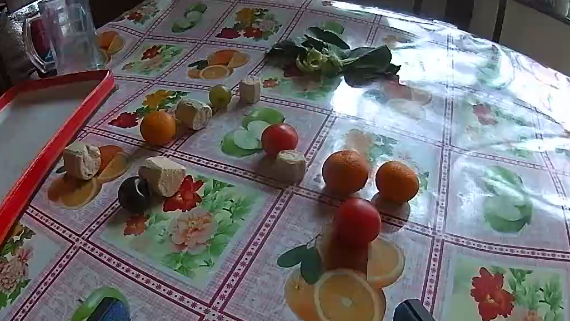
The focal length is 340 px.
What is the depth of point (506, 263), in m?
0.20
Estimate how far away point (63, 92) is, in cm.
42.7
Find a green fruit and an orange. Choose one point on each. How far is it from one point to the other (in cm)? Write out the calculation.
Green fruit: pixel (221, 94), depth ≈ 35.5 cm
Orange: pixel (344, 172), depth ≈ 25.0 cm
Gap across the image ≈ 14.1 cm
Depth gap = 35.5 − 25.0 = 10.5 cm
Straight-line distance = √(gap across the image² + depth gap²) = √(14.1² + 10.5²) = 17.6 cm
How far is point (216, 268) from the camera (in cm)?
22.4
